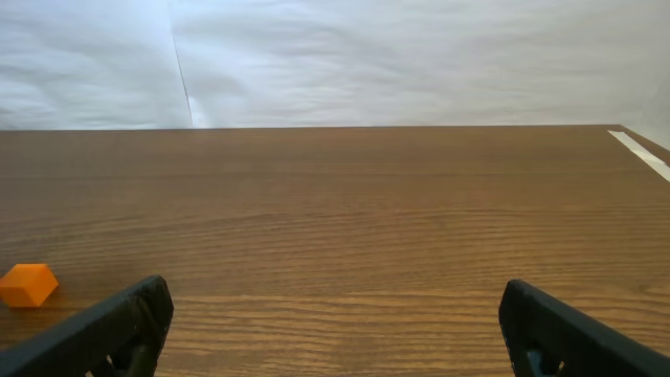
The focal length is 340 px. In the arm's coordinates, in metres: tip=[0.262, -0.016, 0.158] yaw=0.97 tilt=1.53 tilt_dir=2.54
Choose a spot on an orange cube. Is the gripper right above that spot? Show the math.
Orange cube: pixel (28, 283)
Going straight down, the gripper lands: below the image
Offset right in the image ≈ -0.265 m
Offset up in the image ≈ 0.135 m
Image right, in the arm's axes = (cos(yaw), sin(yaw)) = (cos(0.97), sin(0.97)) = (0.565, 0.825)
Image up, in the arm's axes = (-sin(yaw), cos(yaw)) = (-0.825, 0.565)
Move = offset right × image right + offset up × image up = -0.265 × (0.565, 0.825) + 0.135 × (-0.825, 0.565) = (-0.261, -0.142) m
Target = tip + move = (0.262, -0.016) + (-0.261, -0.142) = (0.001, -0.158) m
Length of the move = √((-0.261)² + (-0.142)²) = 0.297 m
Lined up (within 0.02 m)? 0.297 ≥ 0.02, so no
